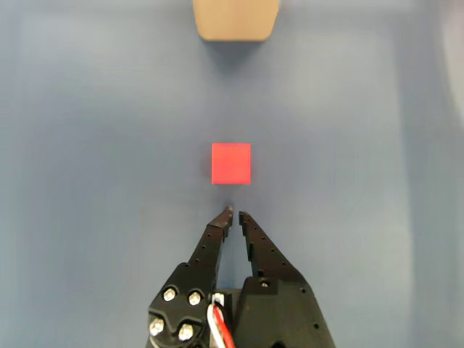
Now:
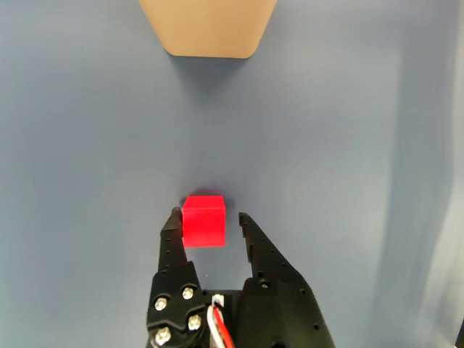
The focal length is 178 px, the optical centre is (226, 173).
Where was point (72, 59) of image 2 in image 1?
[122, 72]
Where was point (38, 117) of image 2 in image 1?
[88, 117]
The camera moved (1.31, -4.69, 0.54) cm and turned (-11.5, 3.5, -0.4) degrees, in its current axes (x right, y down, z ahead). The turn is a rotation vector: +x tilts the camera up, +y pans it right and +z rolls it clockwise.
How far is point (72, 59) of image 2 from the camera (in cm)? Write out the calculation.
In image 1: (122, 72)
Lens distortion: small
Without the rotation = (122, 72) rotated by (11.5, -3.5, 0.4) degrees = (90, 11)
Shift in y = 11 − 59 = -48 px
Pixels from centre = 11 − 173 = -162 px
Depth = (focal length × move down − pixels from centre × move ahead) ÷ shift = (178 × (-4.69) − (-162) × 0.54) ÷ (-48) = (-834.82 − (-87.48)) ÷ (-48) = -747.34 ÷ (-48) = 15.6 cm
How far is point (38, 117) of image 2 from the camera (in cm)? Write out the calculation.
In image 1: (88, 117)
Lens distortion: small
Without the rotation = (88, 117) rotated by (11.5, -3.5, 0.4) degrees = (56, 69)
Shift in y = 69 − 117 = -48 px
Pixels from centre = 69 − 173 = -104 px
Depth = (focal length × move down − pixels from centre × move ahead) ÷ shift = (178 × (-4.69) − (-104) × 0.54) ÷ (-48) = (-834.82 − (-56.16)) ÷ (-48) = -778.66 ÷ (-48) = 16.2 cm
